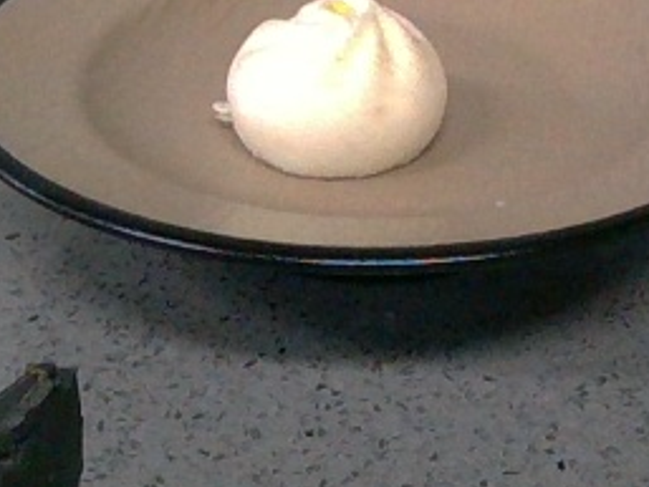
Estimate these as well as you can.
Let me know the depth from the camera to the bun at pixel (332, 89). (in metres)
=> It's 0.246 metres away.
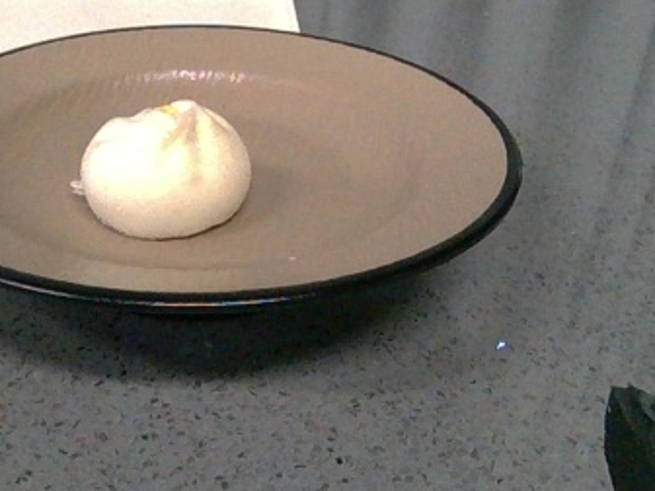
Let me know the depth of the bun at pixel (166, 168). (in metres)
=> It's 0.242 metres away.
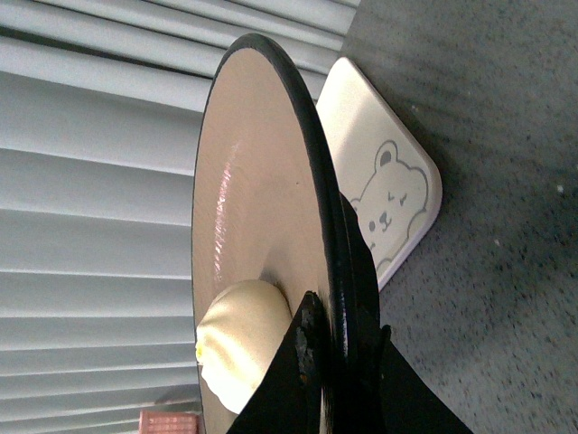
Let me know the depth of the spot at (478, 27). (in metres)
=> It's 0.239 metres away.
